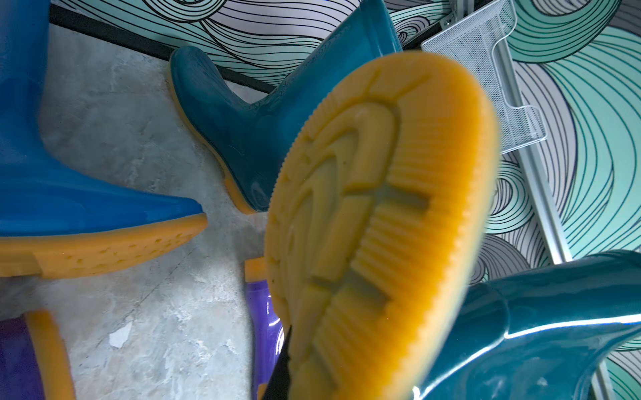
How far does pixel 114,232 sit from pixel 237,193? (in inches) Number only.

7

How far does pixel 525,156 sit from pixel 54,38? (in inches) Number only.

30

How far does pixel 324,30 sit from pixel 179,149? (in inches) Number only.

14

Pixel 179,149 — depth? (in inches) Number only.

12

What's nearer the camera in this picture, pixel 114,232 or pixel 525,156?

pixel 114,232

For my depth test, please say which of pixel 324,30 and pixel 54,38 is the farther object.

pixel 324,30

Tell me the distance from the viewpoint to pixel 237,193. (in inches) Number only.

13

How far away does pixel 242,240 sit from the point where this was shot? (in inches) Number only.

13

